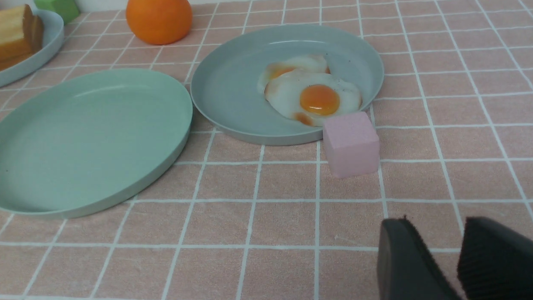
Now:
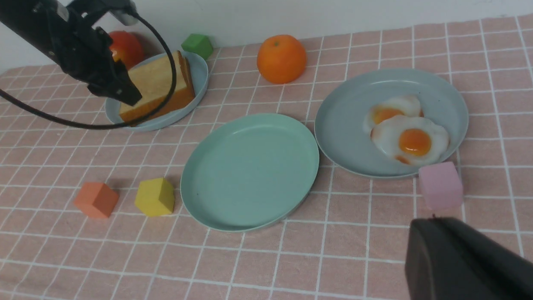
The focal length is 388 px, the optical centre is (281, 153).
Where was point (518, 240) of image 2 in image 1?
[455, 210]
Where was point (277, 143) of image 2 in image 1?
[140, 106]
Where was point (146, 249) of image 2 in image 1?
out of view
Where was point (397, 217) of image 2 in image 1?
[294, 189]
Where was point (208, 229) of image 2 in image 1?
[9, 218]
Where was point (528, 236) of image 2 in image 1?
[467, 205]
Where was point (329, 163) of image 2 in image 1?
[207, 128]
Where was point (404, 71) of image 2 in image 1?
[309, 28]
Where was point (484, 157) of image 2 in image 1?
[404, 117]
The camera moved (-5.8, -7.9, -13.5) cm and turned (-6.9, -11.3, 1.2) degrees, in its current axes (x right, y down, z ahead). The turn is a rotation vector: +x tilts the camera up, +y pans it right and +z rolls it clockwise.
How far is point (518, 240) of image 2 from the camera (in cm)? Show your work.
Same point in image 1: (455, 210)
Lens distortion: small
Without the rotation = (455, 210) rotated by (6.9, 11.3, -1.2) degrees = (556, 162)
Shift in y = 162 - 240 = -78 px
Pixels from centre = 162 - 153 = 9 px
Depth = (focal length * move down - pixels from centre * move ahead) / shift = (388 * (-7.9) - 9 * (-13.5)) / (-78) = (-3065.2 - (-121.5)) / (-78) = -2943.7 / (-78) = 37.7 cm
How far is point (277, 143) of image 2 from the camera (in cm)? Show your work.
Same point in image 1: (140, 106)
Lens distortion: small
Without the rotation = (140, 106) rotated by (6.9, 11.3, -1.2) degrees = (218, 63)
Shift in y = 63 - 143 = -80 px
Pixels from centre = 63 - 153 = -90 px
Depth = (focal length * move down - pixels from centre * move ahead) / shift = (388 * (-7.9) - (-90) * (-13.5)) / (-80) = (-3065.2 - 1215) / (-80) = -4280.2 / (-80) = 53.5 cm
